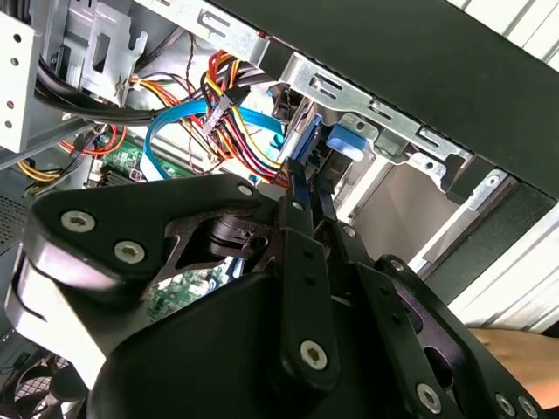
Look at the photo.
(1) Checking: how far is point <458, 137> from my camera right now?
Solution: 13.3 centimetres
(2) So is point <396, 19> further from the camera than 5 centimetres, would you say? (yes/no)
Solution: yes
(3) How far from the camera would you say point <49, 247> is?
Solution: 6.5 centimetres
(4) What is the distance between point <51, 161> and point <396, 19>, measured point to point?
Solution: 35.5 centimetres
